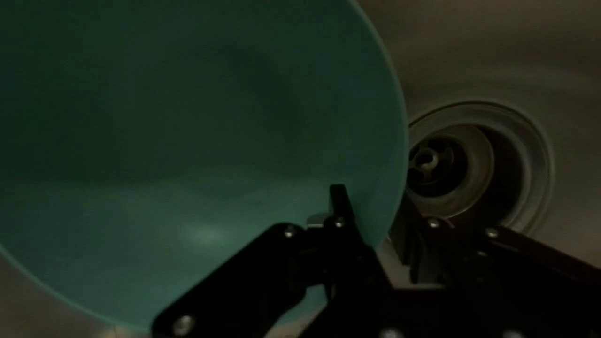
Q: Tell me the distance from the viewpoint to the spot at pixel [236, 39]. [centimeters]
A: 16.6 cm
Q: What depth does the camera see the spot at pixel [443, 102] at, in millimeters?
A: 194 mm
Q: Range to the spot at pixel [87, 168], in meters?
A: 0.181 m
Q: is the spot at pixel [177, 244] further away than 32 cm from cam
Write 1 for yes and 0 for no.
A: 0
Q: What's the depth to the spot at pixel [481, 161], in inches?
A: 9.1 in
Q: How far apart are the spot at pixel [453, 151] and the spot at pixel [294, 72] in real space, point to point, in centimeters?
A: 12.8 cm
